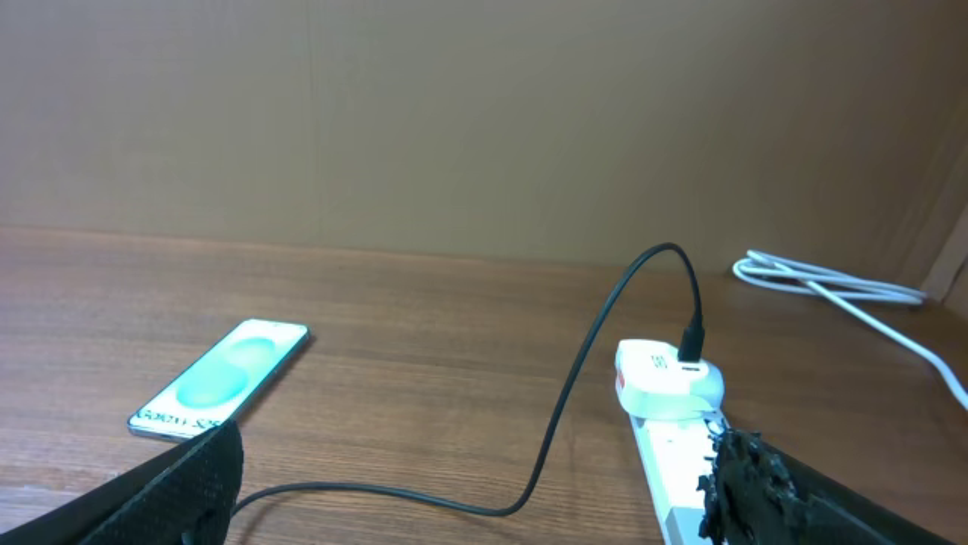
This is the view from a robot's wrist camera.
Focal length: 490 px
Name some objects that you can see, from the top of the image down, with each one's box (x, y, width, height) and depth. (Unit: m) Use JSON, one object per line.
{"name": "white cable", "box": [732, 250, 236, 160], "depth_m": 0.597}
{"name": "white power strip", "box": [631, 410, 97, 135], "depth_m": 0.313}

